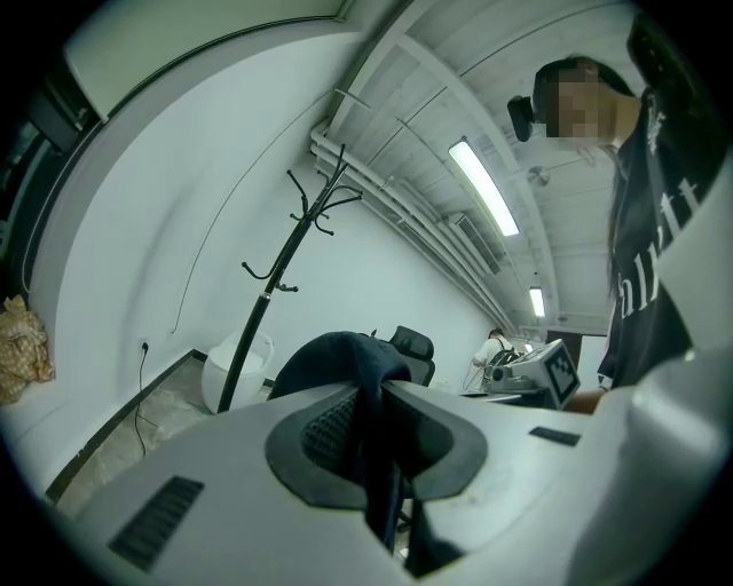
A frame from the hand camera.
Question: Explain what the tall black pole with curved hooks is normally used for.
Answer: It is normally used for hanging up coats, hats and bags.

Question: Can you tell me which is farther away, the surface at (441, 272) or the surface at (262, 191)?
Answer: the surface at (441, 272)

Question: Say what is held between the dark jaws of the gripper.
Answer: A piece of dark blue fabric is held between the gripper's jaws.

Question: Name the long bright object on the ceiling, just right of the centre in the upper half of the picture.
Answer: A ceiling light

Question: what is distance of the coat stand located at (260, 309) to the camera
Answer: 63 cm

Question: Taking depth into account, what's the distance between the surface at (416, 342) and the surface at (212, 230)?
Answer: 162 cm

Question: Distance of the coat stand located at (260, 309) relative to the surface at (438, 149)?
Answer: 205 cm

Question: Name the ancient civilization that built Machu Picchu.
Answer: The Inca

